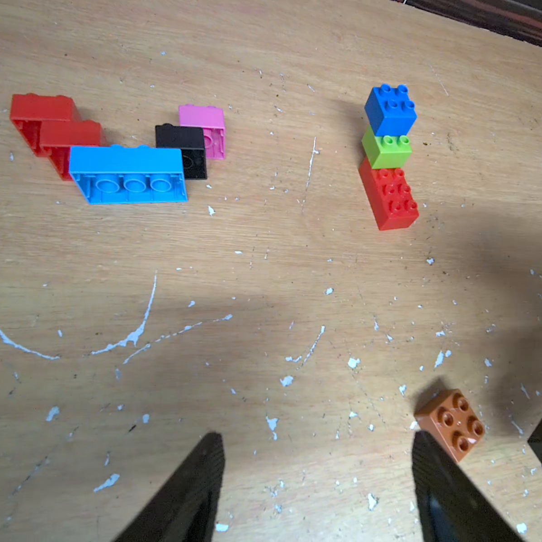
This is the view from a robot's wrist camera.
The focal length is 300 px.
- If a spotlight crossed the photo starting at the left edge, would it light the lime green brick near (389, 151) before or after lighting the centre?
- After
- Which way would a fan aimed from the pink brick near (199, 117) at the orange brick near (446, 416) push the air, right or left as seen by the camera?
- Right
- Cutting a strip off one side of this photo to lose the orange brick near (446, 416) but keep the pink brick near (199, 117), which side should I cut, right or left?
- Right
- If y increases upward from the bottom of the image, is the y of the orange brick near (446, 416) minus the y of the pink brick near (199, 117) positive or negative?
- Negative
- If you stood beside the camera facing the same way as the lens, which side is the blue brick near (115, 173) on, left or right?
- Left
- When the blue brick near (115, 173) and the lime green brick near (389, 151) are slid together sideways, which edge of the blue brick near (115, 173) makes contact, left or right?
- Right
